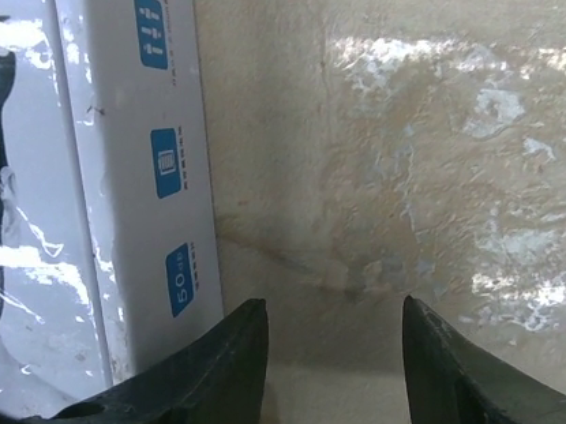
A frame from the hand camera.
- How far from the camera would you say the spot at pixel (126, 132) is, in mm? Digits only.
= 112
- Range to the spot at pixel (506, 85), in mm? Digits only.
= 143
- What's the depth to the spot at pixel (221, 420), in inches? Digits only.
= 3.6
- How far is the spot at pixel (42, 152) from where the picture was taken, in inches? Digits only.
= 4.1
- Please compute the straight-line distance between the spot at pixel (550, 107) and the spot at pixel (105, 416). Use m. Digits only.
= 0.132
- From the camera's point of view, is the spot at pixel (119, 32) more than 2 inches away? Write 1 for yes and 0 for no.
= 1
